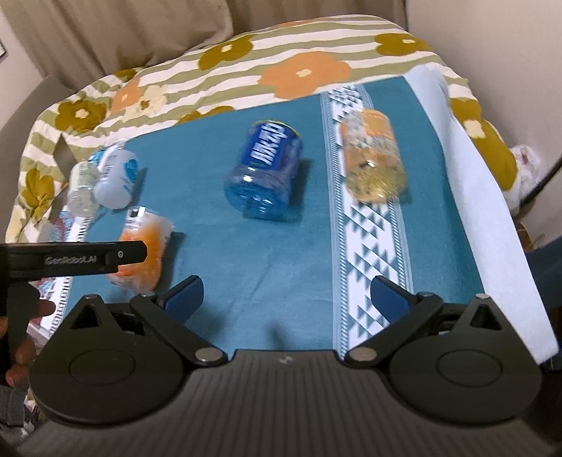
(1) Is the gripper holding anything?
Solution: No, its jaws are open and nothing is between them.
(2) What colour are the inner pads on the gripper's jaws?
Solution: The inner pads are blue.
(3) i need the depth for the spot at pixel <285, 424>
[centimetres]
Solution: 3.6
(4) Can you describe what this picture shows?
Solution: A black gripper is held over a cloth-covered table with several upturned or standing cups on it, and a striped floral fabric lies behind them.
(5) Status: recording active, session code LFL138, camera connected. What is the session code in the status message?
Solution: LFL138
